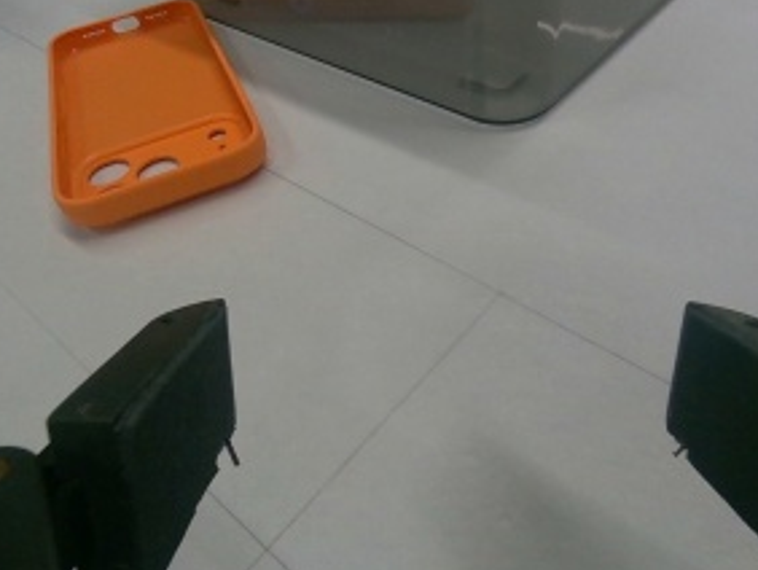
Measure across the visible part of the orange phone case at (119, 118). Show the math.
Real size: about 7.8 cm
Edge pixels: (52, 142), (235, 77)
Apparent size = sqrt((235 - 52)^2 + (142 - 77)^2) = 194 px
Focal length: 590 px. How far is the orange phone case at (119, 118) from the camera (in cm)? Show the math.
Depth = focal length * real size / apparent size = 590 * 7.8 / 194 = 23.7 cm
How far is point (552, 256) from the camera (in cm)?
17.9
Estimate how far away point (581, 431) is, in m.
0.144
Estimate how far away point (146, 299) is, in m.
0.186
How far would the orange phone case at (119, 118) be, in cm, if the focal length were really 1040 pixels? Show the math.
Depth = focal length * real size / apparent size = 1040 * 7.8 / 194 = 41.8 cm
